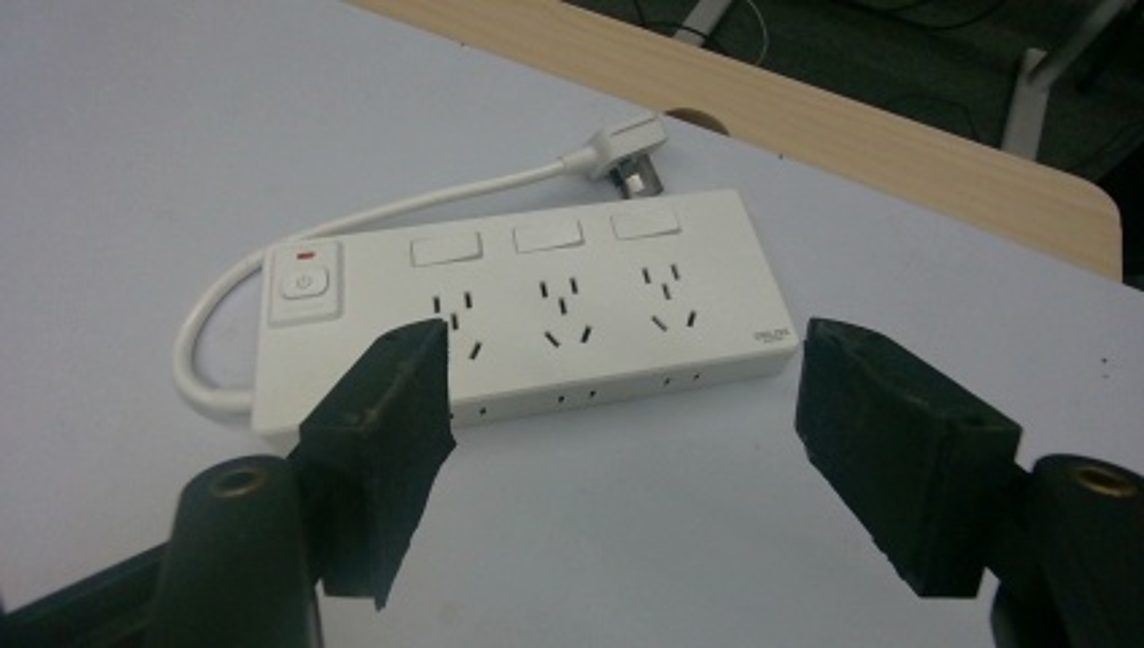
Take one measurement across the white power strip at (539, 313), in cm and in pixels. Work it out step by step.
Actual size ≈ 21.1 cm
Edges: (259, 348), (776, 284)
Apparent size = √((776 − 259)² + (348 − 284)²) = 521 px
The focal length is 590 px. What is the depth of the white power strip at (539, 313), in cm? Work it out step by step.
Depth = focal length × actual size ÷ apparent size = 590 × 21.1 ÷ 521 = 23.9 cm
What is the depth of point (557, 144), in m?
0.319
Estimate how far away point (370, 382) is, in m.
0.078
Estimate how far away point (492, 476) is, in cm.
23.0
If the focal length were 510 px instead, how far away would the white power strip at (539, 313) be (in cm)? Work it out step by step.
Depth = focal length × actual size ÷ apparent size = 510 × 21.1 ÷ 521 = 20.7 cm
